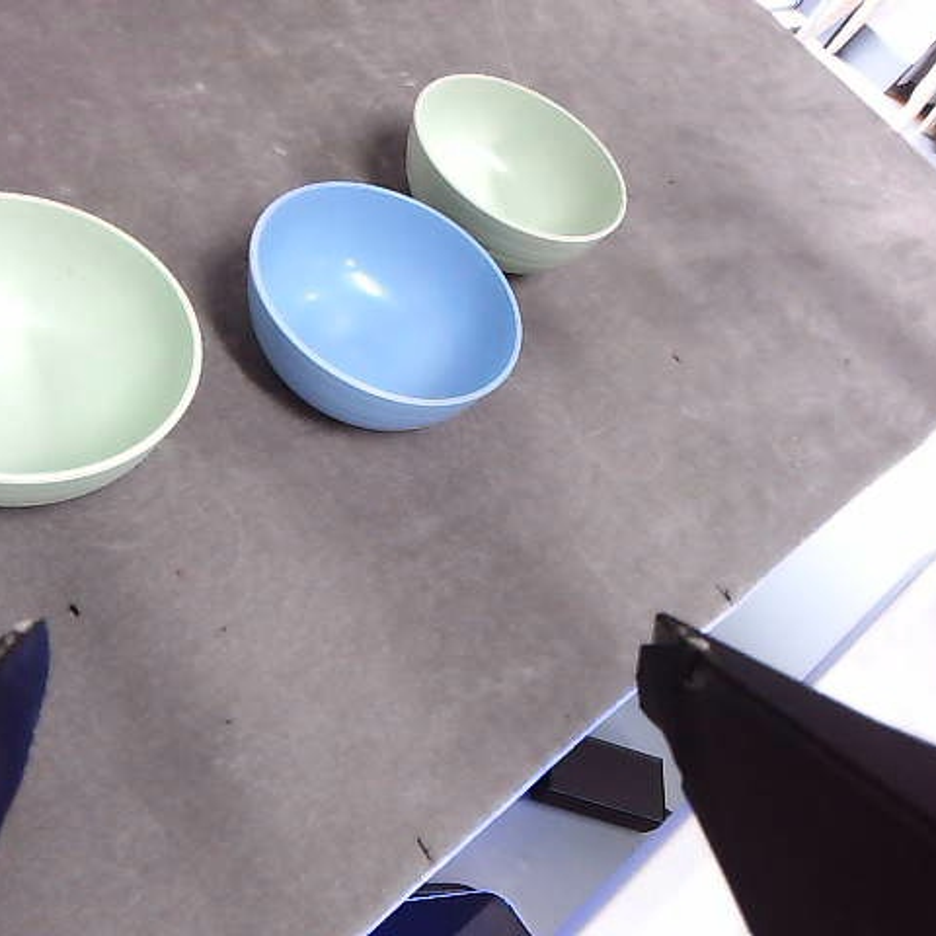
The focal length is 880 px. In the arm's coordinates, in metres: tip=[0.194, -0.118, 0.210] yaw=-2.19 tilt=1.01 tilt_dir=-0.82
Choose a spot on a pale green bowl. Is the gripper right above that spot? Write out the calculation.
Pale green bowl: at (4, 346)
Spot straight below the gripper: (154, 902)
Error right in the image ≈ -0.093 m
Error up in the image ≈ 0.211 m
Image right, in the arm's axes = (cos(yaw), sin(yaw)) = (cos(-2.19), sin(-2.19)) = (-0.580, -0.814)
Image up, in the arm's axes = (-sin(yaw), cos(yaw)) = (0.814, -0.580)
Move = error right × image right + error up × image up = -0.093 × (-0.580, -0.814) + 0.211 × (0.814, -0.580) = (0.226, -0.047) m
Goal = tip + move = (0.194, -0.118) + (0.226, -0.047) = (0.420, -0.165) m
Length of the move = √(0.226² + (-0.047)²) = 0.231 m
Lined up (within 0.02 m)? 0.231 ≥ 0.02, so no
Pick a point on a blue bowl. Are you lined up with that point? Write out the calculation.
Blue bowl: at (385, 312)
Spot straight below the gripper: (154, 902)
Error right in the image ≈ 0.084 m
Error up in the image ≈ 0.290 m
Image right, in the arm's axes = (cos(yaw), sin(yaw)) = (cos(-2.19), sin(-2.19)) = (-0.580, -0.814)
Image up, in the arm's axes = (-sin(yaw), cos(yaw)) = (0.814, -0.580)
Move = error right × image right + error up × image up = 0.084 × (-0.580, -0.814) + 0.290 × (0.814, -0.580) = (0.187, -0.237) m
Goal = tip + move = (0.194, -0.118) + (0.187, -0.237) = (0.381, -0.355) m
Length of the move = √(0.187² + (-0.237)²) = 0.302 m
Lined up (within 0.02 m)? 0.302 ≥ 0.02, so no
